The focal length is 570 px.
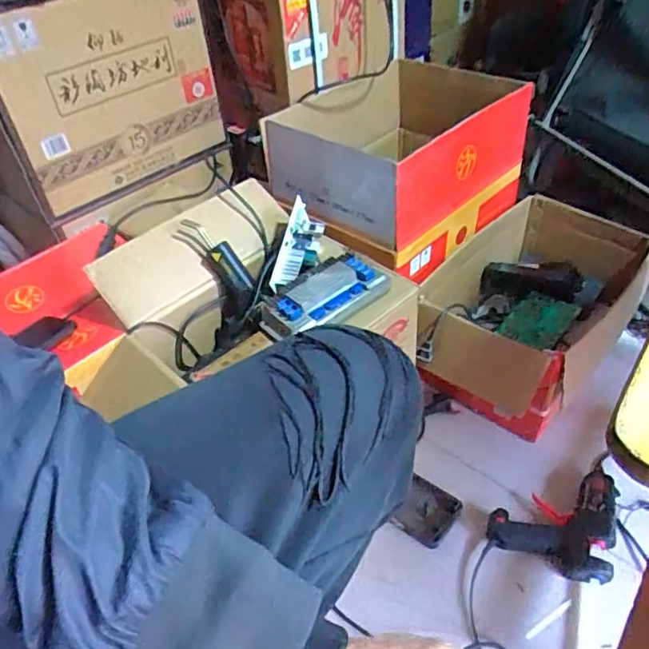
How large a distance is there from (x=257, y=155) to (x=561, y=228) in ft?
1.883

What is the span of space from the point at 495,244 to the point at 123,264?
2.114 feet

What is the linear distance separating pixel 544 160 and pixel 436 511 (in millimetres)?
846

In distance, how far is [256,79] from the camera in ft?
3.249

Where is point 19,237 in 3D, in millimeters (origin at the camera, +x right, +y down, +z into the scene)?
(-570, -162, 1070)

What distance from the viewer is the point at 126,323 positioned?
757 millimetres

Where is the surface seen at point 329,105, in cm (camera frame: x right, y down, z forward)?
(0.9, -38.8, 101.1)

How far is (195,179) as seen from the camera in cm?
101.6

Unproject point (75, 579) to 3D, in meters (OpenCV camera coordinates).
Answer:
(-0.114, 0.117, 0.263)

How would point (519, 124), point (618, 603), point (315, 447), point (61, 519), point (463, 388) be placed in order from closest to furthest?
point (61, 519)
point (315, 447)
point (618, 603)
point (463, 388)
point (519, 124)

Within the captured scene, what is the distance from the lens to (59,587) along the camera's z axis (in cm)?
26.2

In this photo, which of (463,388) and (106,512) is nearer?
(106,512)

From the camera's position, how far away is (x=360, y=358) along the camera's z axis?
385 millimetres

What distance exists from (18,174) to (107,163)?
13.3 cm

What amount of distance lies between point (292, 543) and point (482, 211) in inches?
31.07

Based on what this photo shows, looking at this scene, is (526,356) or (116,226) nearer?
(526,356)

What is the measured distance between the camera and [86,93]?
0.868m

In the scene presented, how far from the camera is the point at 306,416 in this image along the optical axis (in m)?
0.361

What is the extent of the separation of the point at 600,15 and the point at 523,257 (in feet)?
1.533

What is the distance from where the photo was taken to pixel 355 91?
37.73 inches

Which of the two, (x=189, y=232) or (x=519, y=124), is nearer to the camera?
(x=189, y=232)

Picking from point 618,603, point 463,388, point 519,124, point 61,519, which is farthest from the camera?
point 519,124

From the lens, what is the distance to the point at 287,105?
0.967 meters
